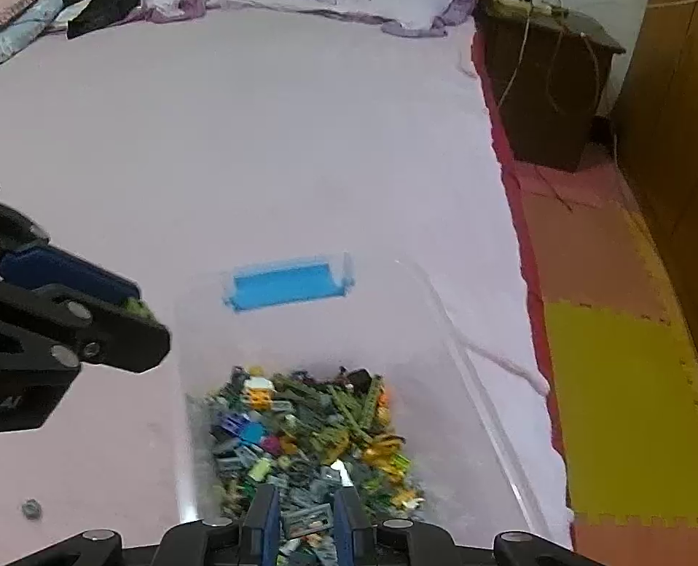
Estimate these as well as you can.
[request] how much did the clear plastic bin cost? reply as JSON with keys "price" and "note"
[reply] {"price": null, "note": "can't tell the bin's price from a photo"}
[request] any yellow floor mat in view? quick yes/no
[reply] yes, on the right side
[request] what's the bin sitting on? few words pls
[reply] a pale pinkish sheet
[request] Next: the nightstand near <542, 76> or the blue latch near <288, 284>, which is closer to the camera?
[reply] The blue latch.
